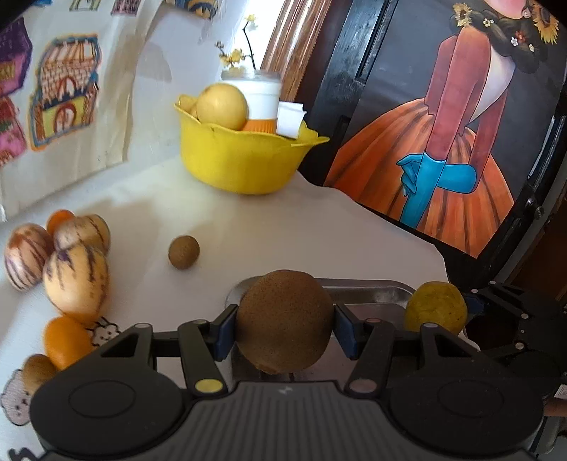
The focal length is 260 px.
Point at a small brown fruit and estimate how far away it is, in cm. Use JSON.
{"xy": [183, 253], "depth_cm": 20.5}
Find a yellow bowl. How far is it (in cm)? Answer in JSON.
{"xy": [241, 156], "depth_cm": 27.6}
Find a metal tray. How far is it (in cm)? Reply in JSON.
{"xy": [372, 289], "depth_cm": 24.7}
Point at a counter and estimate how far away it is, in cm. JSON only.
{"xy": [284, 231], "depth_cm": 30.9}
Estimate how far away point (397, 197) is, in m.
0.678
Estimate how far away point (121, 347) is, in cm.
7.4
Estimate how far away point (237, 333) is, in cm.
12.4
